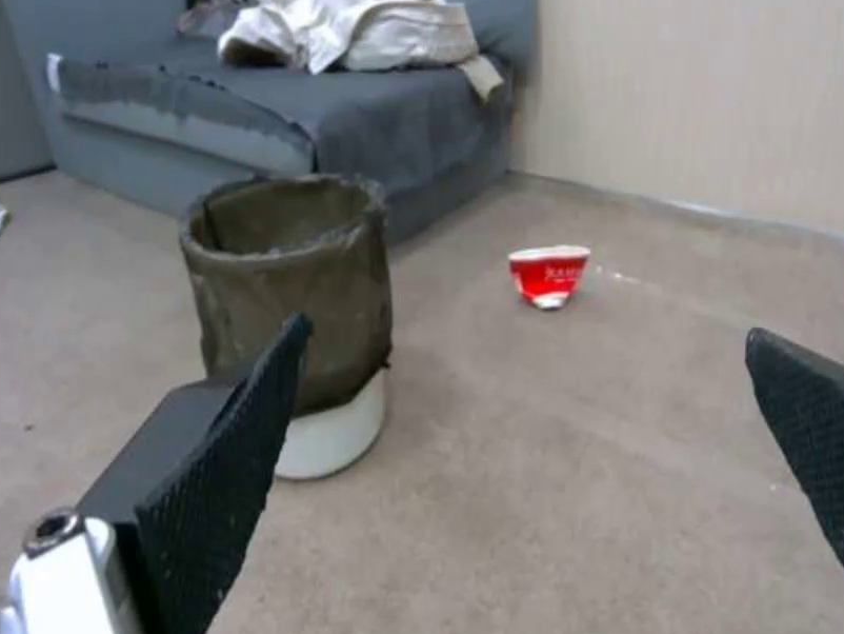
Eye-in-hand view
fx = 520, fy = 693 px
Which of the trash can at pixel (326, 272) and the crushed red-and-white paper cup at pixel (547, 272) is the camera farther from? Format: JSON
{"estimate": "crushed red-and-white paper cup"}
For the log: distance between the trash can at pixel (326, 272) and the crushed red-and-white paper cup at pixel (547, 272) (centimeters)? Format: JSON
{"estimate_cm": 53.4}
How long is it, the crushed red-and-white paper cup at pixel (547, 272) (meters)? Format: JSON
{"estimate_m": 0.135}
